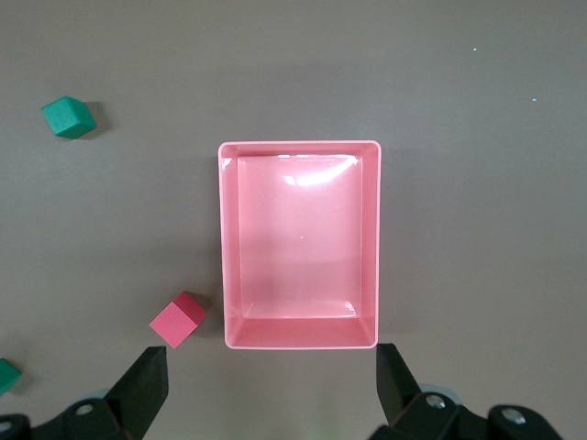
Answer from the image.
Find the distance between the point at (493,368) and the camera. I need it in mm. Answer in JSON. -> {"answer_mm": 655}
What's the range from the camera to the point at (229,318) in mm? Answer in JSON. -> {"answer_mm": 575}
Distance from the point at (229,318) to the point at (27,382) in mm? Answer in JSON. -> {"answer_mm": 451}
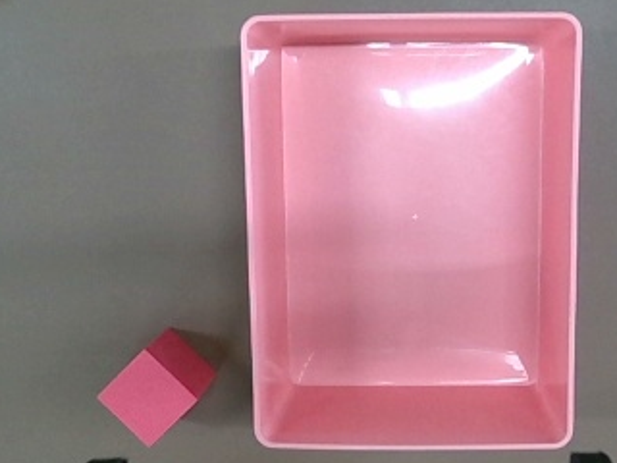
Find the distance between the point at (236,352) and the camera. I need it in mm. Answer in JSON. -> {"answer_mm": 677}
What's the range from the camera to the point at (459,136) in mm? Answer in JSON. -> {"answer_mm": 611}
Distance from the point at (286,47) to the point at (467,240) in mm? Answer in JSON. -> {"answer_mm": 222}
